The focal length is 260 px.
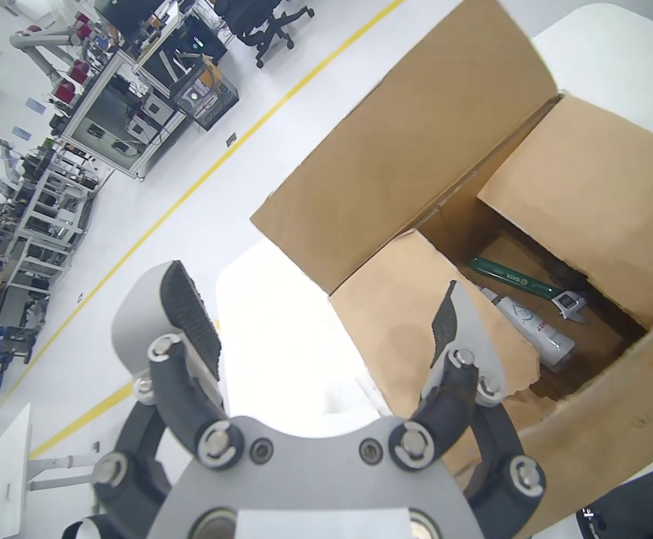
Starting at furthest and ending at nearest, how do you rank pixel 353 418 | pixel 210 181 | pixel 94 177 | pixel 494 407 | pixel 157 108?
pixel 94 177
pixel 157 108
pixel 210 181
pixel 353 418
pixel 494 407

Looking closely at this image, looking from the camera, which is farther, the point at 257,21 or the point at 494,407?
the point at 257,21

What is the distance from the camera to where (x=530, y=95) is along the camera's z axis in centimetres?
24.2

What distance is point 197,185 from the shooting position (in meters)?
2.199

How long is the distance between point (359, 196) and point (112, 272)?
3.207 meters

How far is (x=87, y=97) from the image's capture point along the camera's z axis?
2.241m

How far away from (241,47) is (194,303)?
384.8 centimetres

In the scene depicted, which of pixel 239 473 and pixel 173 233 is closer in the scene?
pixel 239 473

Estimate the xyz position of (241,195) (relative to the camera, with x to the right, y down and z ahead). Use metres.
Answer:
(-0.610, -0.529, 1.820)

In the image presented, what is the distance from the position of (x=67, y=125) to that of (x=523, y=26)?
376.1 centimetres

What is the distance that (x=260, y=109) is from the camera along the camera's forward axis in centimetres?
208.6

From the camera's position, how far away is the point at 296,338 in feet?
1.609

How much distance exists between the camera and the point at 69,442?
1993 mm

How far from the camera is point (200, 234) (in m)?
1.924

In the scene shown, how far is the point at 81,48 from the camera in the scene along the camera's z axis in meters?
2.348

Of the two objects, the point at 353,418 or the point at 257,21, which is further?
the point at 257,21

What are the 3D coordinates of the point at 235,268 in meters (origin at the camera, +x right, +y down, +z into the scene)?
(-0.230, -0.001, 0.648)

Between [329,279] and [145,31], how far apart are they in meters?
3.325

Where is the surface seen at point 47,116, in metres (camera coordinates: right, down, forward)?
(-4.204, -2.306, 3.387)

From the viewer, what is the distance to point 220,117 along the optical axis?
242.0cm

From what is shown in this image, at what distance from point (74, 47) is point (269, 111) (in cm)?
259.2

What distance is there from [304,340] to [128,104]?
3.611 m

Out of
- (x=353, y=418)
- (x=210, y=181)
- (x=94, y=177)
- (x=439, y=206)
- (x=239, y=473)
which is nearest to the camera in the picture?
(x=239, y=473)
